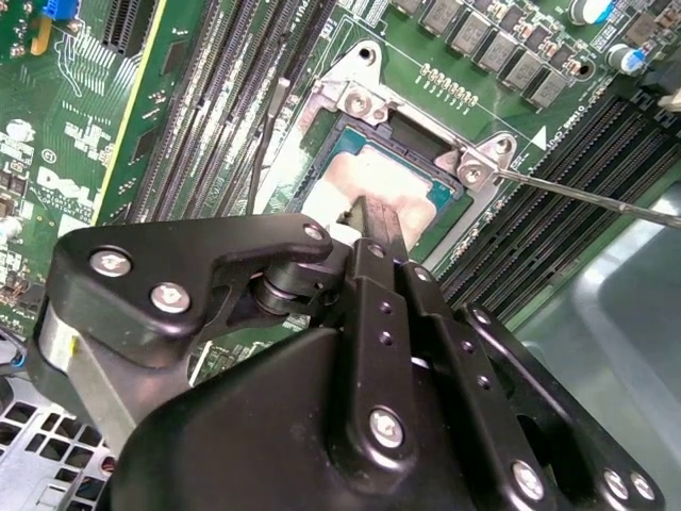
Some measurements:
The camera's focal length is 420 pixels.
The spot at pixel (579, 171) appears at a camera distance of 14.9 centimeters.
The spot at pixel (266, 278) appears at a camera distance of 11.3 centimeters.
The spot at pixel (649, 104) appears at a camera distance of 12.5 centimeters.
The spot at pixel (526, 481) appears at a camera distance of 6.6 centimeters.
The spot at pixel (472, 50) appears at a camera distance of 12.6 centimeters.
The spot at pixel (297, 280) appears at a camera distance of 11.1 centimeters.
